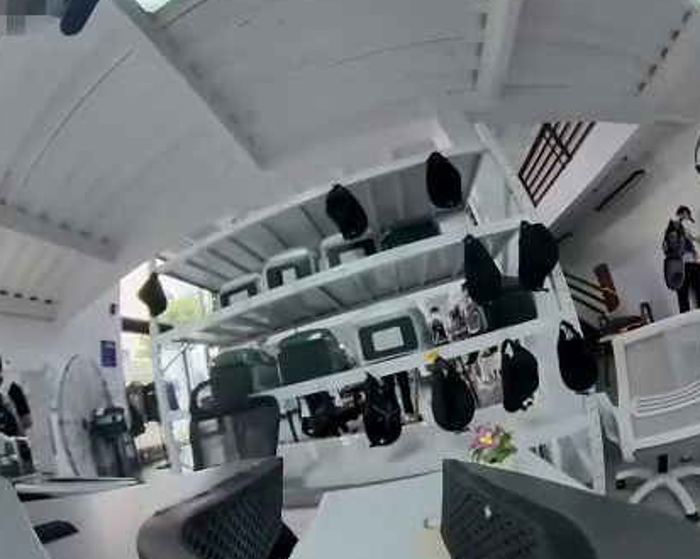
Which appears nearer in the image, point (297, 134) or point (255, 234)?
point (255, 234)

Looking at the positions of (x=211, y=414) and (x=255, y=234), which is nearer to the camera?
(x=211, y=414)

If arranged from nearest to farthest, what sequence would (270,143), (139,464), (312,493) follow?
(312,493) < (270,143) < (139,464)

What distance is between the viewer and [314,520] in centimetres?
47.1

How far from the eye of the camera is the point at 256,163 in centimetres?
199.5

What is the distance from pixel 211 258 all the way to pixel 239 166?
0.953m

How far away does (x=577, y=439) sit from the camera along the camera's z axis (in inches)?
33.66

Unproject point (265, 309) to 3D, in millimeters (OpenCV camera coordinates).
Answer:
(-446, 146, 1308)

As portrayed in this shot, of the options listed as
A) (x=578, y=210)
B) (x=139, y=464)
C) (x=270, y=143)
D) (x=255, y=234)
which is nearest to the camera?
(x=255, y=234)

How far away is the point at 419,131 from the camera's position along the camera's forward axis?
192.6cm

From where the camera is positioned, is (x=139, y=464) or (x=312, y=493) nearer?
(x=312, y=493)

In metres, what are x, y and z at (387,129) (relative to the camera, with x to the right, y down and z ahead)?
(0.279, -1.169, 1.923)

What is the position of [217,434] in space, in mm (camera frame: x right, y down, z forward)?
(-549, 605, 844)

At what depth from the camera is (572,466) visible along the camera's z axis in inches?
33.03

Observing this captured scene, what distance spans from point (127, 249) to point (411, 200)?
115.36 inches

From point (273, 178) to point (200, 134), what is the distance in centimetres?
66.4

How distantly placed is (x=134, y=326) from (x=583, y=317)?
329.77 inches

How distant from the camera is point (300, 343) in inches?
44.83

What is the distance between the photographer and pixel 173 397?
13.483 feet

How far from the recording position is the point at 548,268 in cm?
82.3

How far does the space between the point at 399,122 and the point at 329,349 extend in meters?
1.802

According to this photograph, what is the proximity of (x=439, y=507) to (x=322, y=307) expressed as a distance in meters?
1.230

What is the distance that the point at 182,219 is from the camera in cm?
228.4
